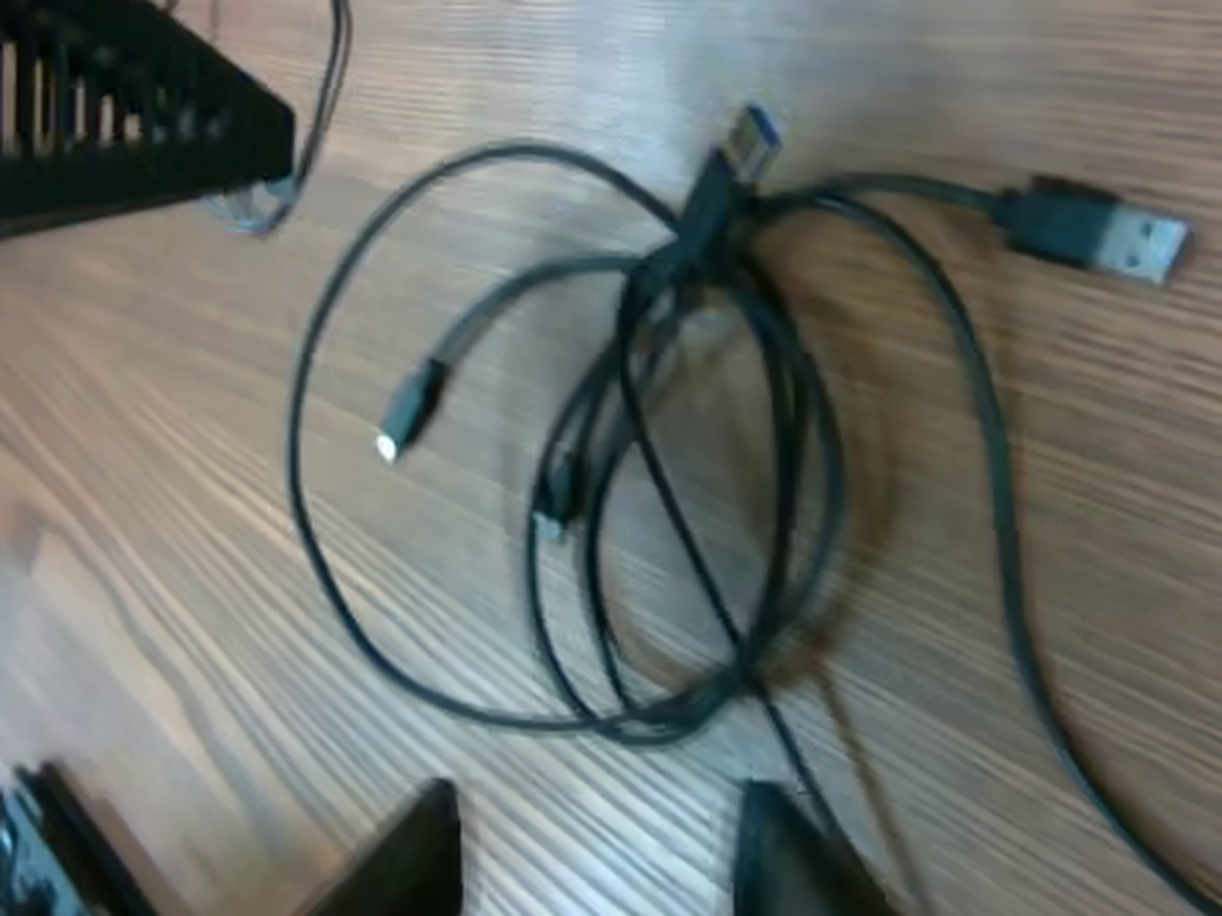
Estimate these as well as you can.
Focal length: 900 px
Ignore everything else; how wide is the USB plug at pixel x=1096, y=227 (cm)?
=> 1.6
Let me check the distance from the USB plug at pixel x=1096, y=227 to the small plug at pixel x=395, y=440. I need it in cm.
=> 22.0
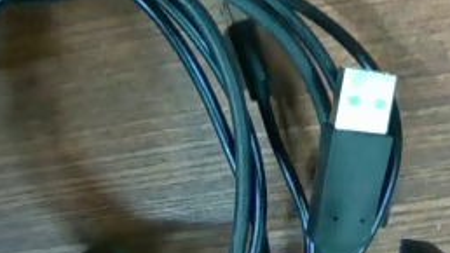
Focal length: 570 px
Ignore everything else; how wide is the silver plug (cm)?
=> 1.1
